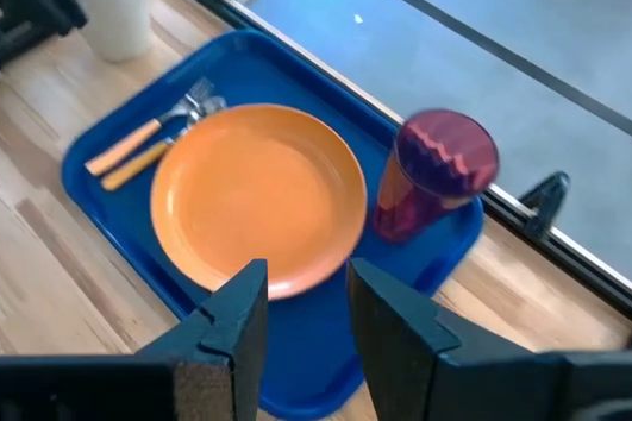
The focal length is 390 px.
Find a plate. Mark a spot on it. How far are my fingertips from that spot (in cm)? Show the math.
Where the fingertips would meet: at (313, 274), depth ≈ 10.9 cm
Plate: at (258, 188), depth ≈ 48.5 cm
Ahead = object depth − fingertip depth = 48.5 − 10.9 = 37.6 cm
Right of the fingertips ≈ -3.1 cm
Down from the fingertips ≈ -4.3 cm
Straight-line distance = √(ahead² + right² + down²) = √(37.6² + (-3.1)² + (-4.3)²) = 38.0 cm
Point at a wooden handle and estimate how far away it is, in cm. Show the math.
Pixel: (116, 154)
Edge pixels: (89, 171), (159, 125)
Span in pixels = √((159 − 89)² + (171 − 125)²) = 84 px
True span ≈ 10.9 cm
Depth = focal length × true span ÷ span in pixels = 390 × 10.9 ÷ 84 = 50.6 cm
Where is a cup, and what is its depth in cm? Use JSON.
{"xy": [440, 170], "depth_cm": 32.7}
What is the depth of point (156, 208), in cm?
44.7
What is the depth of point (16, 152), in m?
0.520
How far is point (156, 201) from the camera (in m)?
0.451
